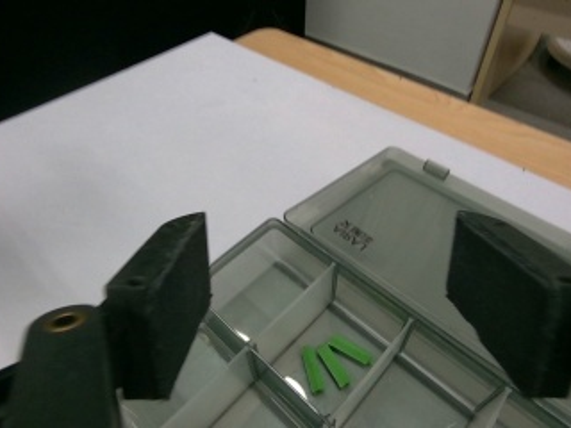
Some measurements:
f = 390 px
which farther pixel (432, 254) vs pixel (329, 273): Pixel (432, 254)
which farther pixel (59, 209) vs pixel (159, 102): Pixel (159, 102)
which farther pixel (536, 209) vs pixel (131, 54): Pixel (131, 54)
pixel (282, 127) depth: 36.2 centimetres
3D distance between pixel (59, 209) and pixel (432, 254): 27.9 centimetres
